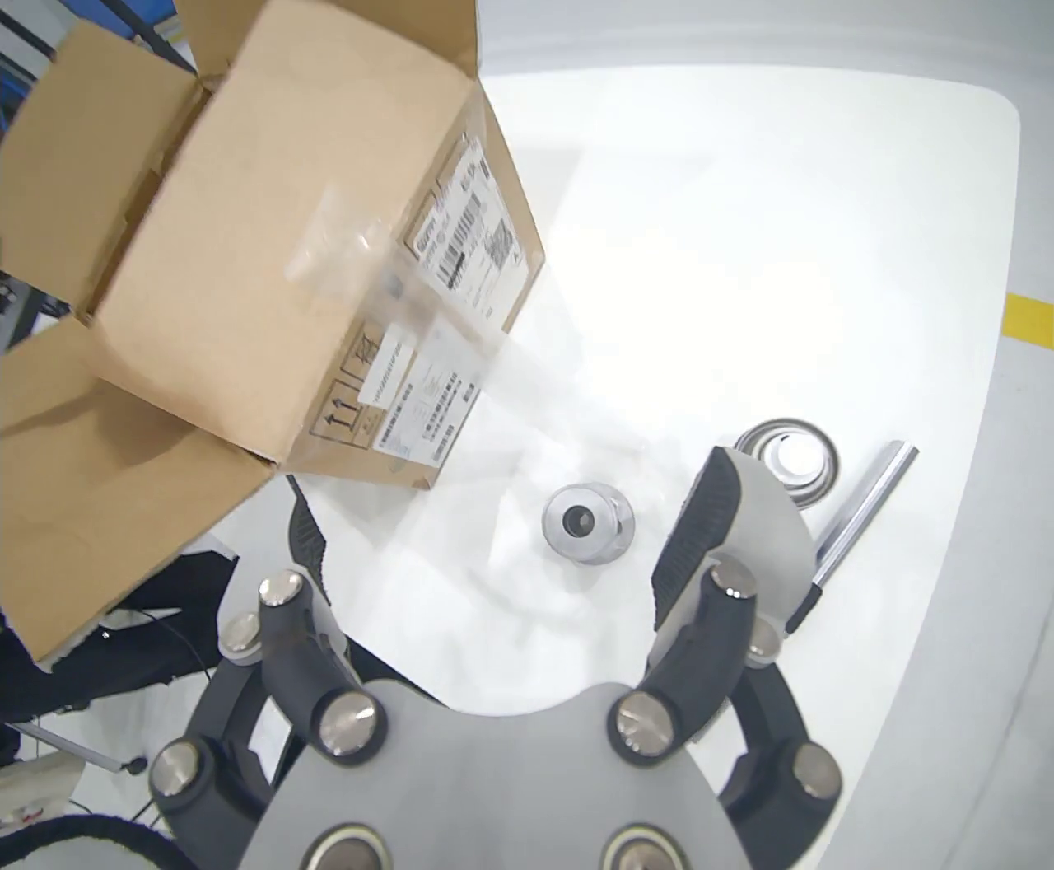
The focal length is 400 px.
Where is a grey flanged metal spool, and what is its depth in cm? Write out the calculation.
Pixel: (587, 521)
Edges: (588, 484), (588, 564)
Size in pixels = 564 - 484 = 80 px
Physical size ≈ 4.9 cm
Distance = focal length × physical size / size in pixels = 400 × 4.9 / 80 = 24.5 cm
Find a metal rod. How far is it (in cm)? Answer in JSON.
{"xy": [894, 460], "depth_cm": 23.0}
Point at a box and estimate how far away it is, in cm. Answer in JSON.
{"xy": [166, 200], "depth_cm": 19.7}
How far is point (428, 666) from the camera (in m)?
0.328
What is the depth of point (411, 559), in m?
0.351
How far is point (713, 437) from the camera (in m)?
0.280
